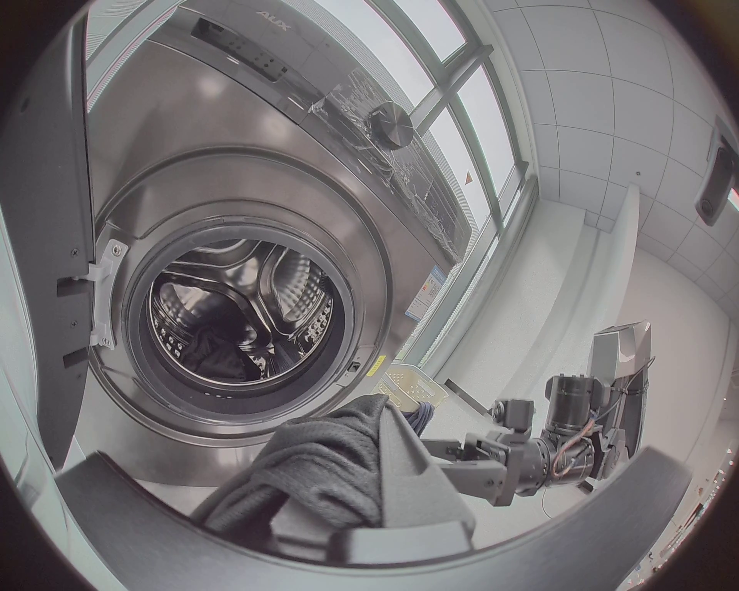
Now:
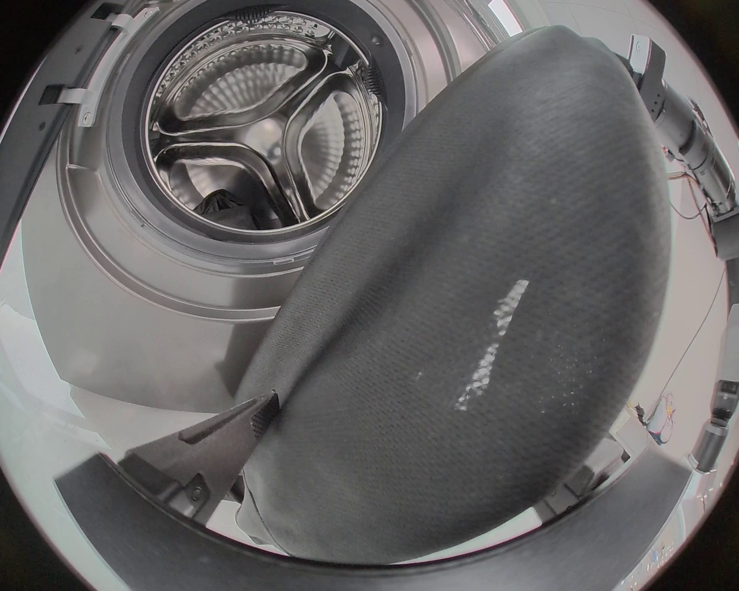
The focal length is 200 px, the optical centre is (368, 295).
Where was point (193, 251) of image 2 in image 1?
[215, 421]
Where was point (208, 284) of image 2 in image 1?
[223, 432]
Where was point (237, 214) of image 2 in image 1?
[226, 357]
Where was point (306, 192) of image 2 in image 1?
[277, 314]
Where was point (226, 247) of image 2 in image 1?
[234, 417]
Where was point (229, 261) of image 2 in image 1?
[237, 423]
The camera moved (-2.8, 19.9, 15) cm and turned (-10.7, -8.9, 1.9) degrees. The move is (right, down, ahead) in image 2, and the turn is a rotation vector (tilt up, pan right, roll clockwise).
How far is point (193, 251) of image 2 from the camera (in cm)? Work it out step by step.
Match in image 1: (215, 421)
Lens distortion: too large to triangulate
Estimated depth ≈ 15.1 cm
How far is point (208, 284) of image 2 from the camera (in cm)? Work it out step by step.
Match in image 1: (223, 432)
Lens distortion: too large to triangulate
Estimated depth ≈ 17.5 cm
